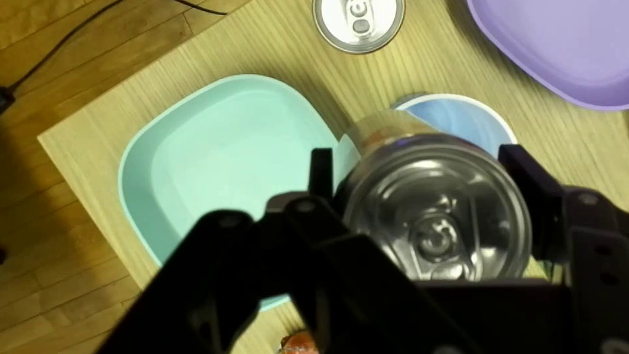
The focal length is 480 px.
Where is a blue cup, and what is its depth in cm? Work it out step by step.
Pixel: (454, 114)
Edges: (417, 96), (516, 142)
Size in the image = √((516 - 417)² + (142 - 96)²) = 109 px
Physical size ≈ 8.4 cm
Depth = focal length · physical size / size in the image = 480 · 8.4 / 109 = 37.0 cm
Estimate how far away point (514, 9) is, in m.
0.376
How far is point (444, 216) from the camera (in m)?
0.143
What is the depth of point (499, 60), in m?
0.387
